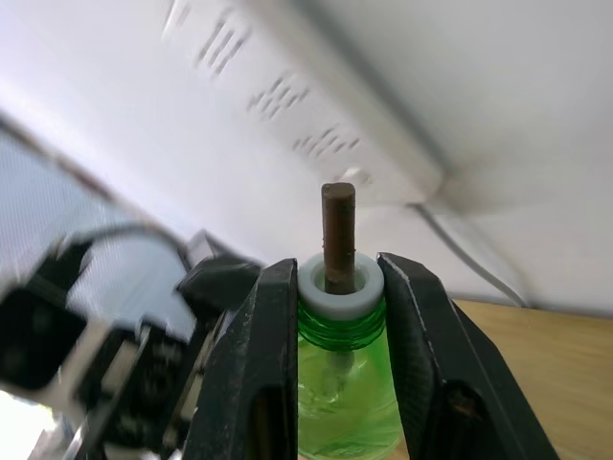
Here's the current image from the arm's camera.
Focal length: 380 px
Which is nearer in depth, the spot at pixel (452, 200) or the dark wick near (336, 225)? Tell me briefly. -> That would be the dark wick near (336, 225).
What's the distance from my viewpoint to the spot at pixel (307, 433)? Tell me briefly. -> The spot at pixel (307, 433) sits about 0.110 m away.
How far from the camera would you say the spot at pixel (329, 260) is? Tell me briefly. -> The spot at pixel (329, 260) sits about 0.088 m away.
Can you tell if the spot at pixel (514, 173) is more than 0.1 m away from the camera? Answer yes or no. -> yes
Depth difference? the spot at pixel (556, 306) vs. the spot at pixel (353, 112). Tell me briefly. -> The gap is 0.116 m.
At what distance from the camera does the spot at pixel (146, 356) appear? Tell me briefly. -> Roughly 0.173 m from the viewpoint.
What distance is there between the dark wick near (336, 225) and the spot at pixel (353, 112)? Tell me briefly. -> About 0.123 m, straight-line.
